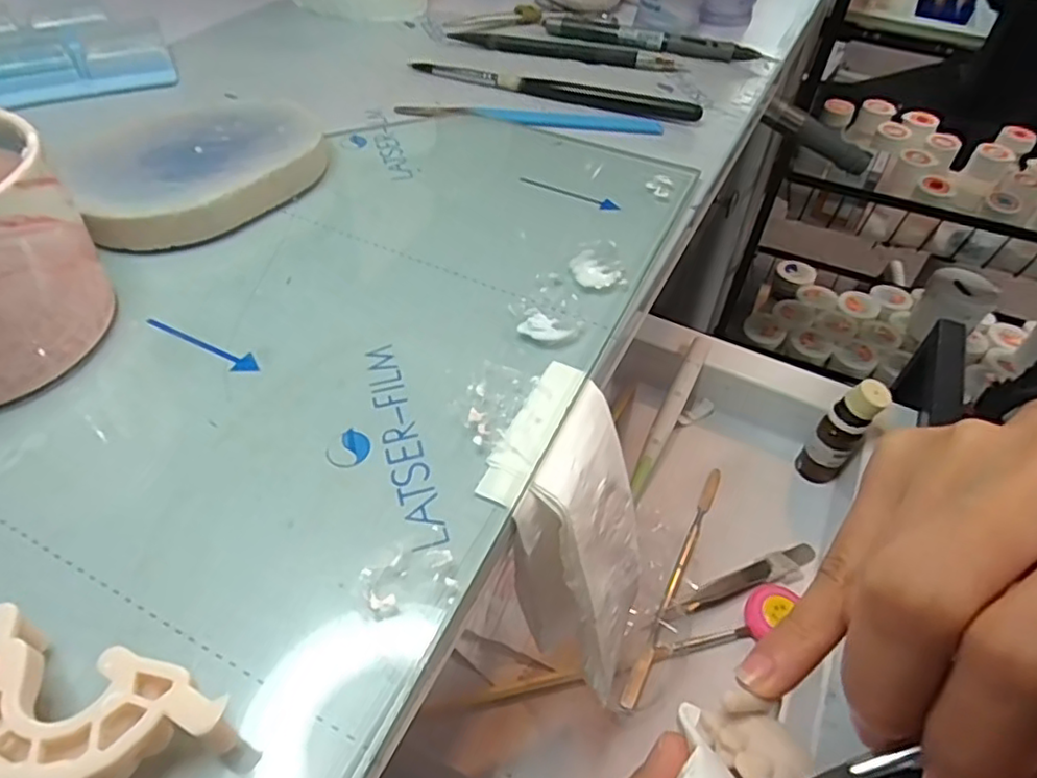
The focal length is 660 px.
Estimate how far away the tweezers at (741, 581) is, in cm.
35.2
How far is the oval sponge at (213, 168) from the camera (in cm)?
28.1
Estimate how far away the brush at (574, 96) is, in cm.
36.2
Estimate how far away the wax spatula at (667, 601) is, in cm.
35.5
